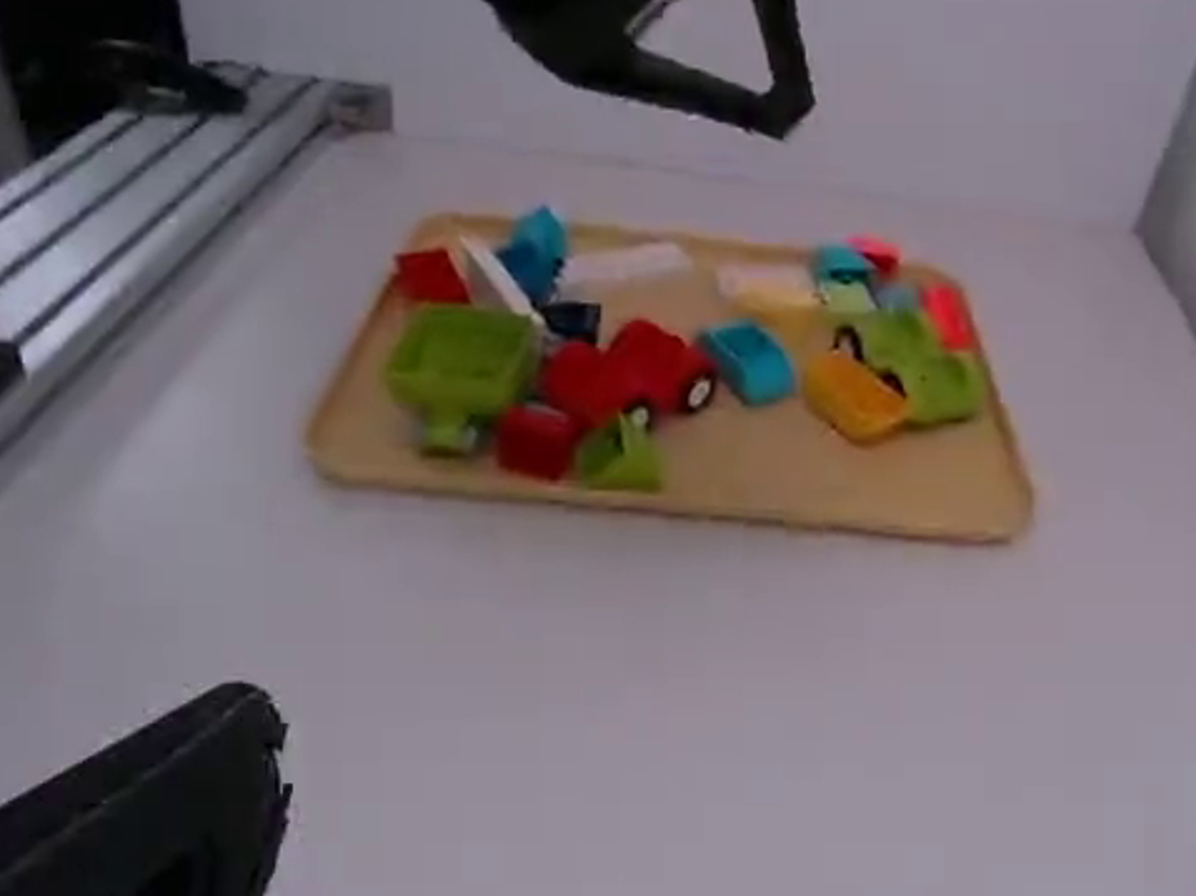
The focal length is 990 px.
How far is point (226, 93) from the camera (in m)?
0.708
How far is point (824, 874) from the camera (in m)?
0.357
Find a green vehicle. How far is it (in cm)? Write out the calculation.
Position in the image: (461, 364)
Edges: (423, 446), (491, 309)
Apparent size = √((491 - 423)² + (446 - 309)²) = 153 px
Physical size ≈ 8.2 cm
Depth = focal length · physical size / apparent size = 990 · 8.2 / 153 = 53.1 cm
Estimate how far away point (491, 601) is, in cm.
43.6
